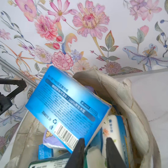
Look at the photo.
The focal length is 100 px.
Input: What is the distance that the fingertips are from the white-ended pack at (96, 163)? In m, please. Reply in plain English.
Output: From the fingertips, the distance to the white-ended pack at (96, 163) comes to 0.085 m.
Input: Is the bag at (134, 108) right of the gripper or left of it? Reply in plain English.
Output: Horizontally, the bag at (134, 108) is offset from the gripper to the right.
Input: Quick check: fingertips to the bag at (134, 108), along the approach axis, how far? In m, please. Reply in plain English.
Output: Along where the gripper points, the separation between its tips and the bag at (134, 108) is 0.072 m.
